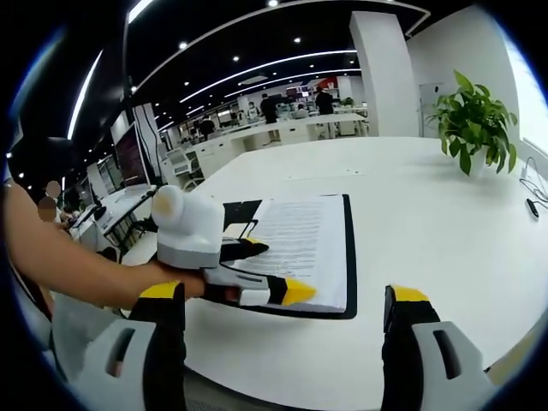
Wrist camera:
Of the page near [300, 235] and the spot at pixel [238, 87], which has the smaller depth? page near [300, 235]
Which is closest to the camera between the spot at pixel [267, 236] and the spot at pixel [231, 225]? spot at pixel [267, 236]
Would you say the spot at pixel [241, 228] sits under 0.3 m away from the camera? No.
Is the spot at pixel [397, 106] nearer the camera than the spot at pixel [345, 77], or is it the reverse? spot at pixel [397, 106]
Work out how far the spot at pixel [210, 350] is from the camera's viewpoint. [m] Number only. 0.178
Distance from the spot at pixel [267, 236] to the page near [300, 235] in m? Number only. 0.065
